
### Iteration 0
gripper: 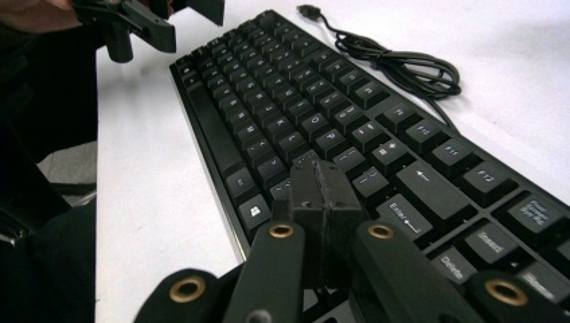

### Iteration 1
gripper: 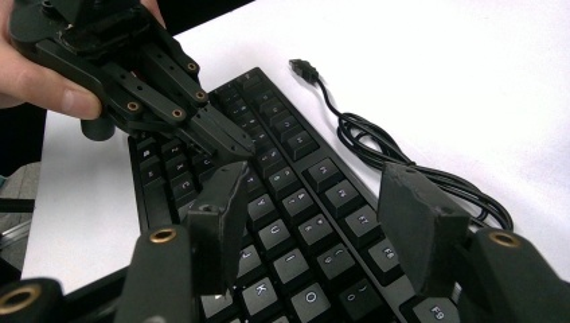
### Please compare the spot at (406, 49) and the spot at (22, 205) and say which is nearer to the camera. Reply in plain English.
The spot at (406, 49), I think.

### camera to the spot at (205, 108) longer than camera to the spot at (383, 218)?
Yes.

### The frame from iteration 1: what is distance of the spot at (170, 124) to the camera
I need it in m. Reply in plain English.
Depth: 0.17 metres.

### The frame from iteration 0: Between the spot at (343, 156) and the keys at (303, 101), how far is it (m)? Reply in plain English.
They're about 0.06 metres apart.

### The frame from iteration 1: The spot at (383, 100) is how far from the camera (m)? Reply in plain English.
Approximately 0.22 metres.

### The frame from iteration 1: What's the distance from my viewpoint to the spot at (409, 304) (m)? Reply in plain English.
It's 0.12 metres away.

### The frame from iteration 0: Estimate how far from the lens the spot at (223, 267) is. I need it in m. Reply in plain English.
The camera is 0.16 metres from the spot at (223, 267).

